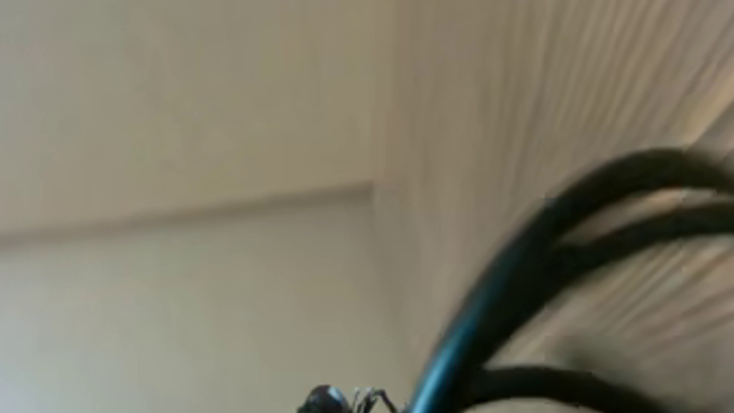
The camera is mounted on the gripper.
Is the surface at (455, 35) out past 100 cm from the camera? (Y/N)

N.

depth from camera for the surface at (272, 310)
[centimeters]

It's roughly 102.1 cm from the lens.

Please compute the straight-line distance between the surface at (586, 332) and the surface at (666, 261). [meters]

About 0.090 m apart.

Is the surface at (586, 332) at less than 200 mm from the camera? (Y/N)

N.

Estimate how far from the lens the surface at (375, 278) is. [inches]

Approximately 41.2 in.

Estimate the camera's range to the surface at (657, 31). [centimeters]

Looks like 20.9 cm.

